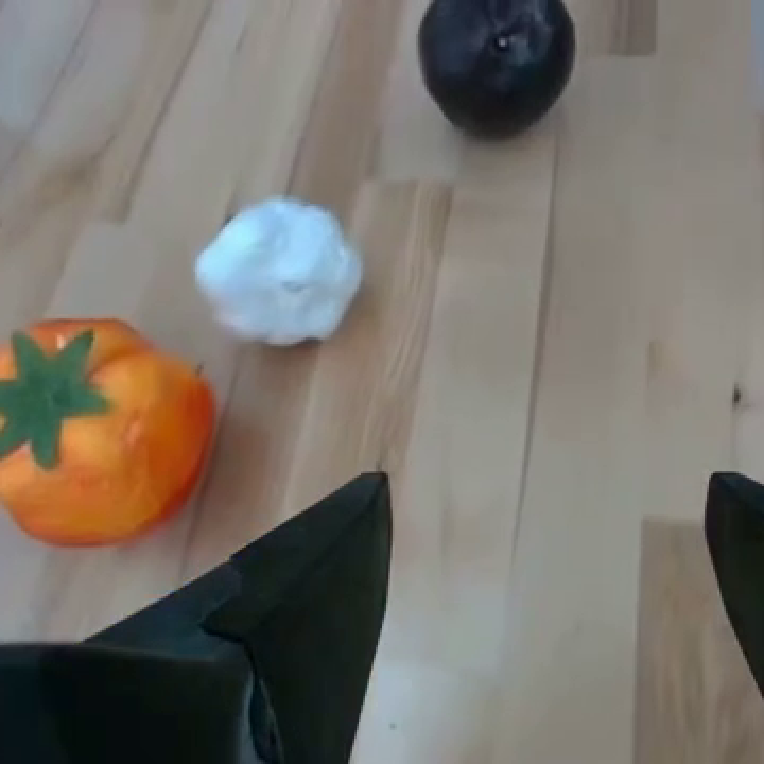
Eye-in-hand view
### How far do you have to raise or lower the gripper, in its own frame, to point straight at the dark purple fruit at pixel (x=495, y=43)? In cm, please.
9.2 cm up.

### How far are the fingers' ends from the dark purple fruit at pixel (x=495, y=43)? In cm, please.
23.1 cm.

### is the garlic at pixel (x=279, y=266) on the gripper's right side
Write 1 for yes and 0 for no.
0

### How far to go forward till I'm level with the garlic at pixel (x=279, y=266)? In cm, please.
15.2 cm.

